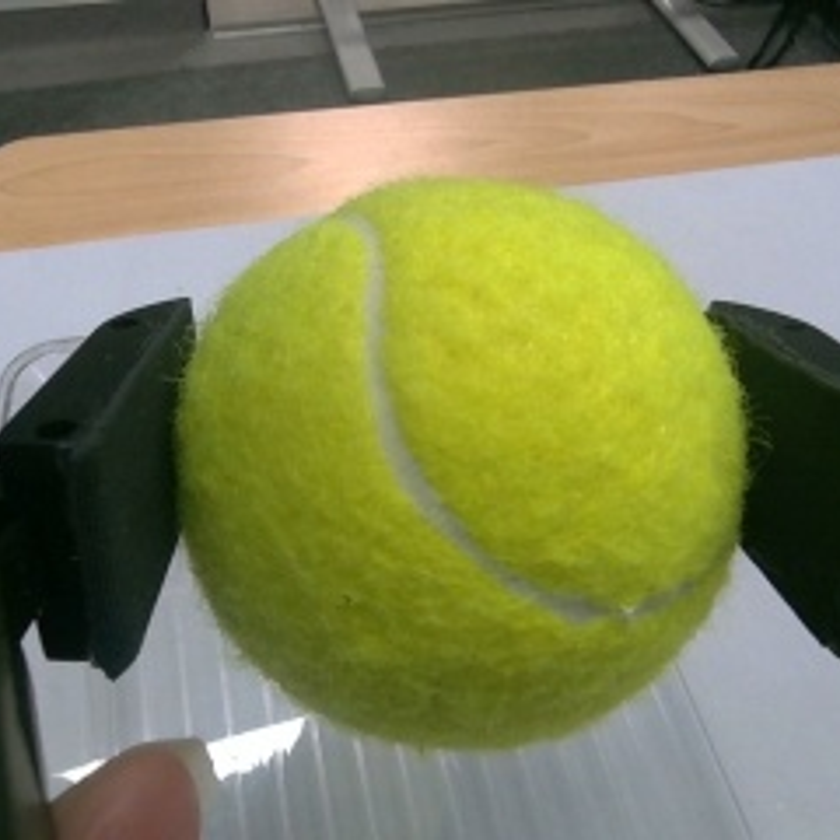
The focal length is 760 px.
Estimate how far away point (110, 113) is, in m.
1.422
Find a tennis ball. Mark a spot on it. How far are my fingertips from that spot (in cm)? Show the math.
Where the fingertips would meet: at (432, 387), depth ≈ 10.8 cm
Tennis ball: at (463, 411), depth ≈ 7.4 cm
Ahead = object depth - fingertip depth = 7.4 - 10.8 = -3.4 cm
Right of the fingertips ≈ 0.2 cm
Down from the fingertips ≈ 0.4 cm
Straight-line distance = √(ahead² + right² + down²) = √((-3.4)² + 0.2² + 0.4²) = 3.4 cm
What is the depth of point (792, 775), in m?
0.197
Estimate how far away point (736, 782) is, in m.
0.196
